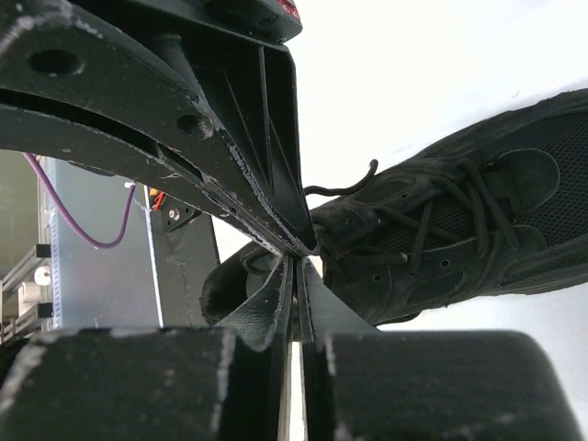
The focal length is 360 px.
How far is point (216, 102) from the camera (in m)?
0.112
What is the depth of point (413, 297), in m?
0.174
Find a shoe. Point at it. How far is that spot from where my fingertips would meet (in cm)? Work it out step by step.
Where the fingertips would meet: at (295, 263), depth ≈ 14.9 cm
Shoe: at (482, 215), depth ≈ 15.8 cm
Forward = object depth - fingertip depth = 15.8 - 14.9 = 0.9 cm
Right of the fingertips ≈ 8.3 cm
Down from the fingertips ≈ -2.0 cm
Distance = √(forward² + right² + down²) = √(0.9² + 8.3² + (-2.0)²) = 8.6 cm
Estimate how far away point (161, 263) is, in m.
0.466
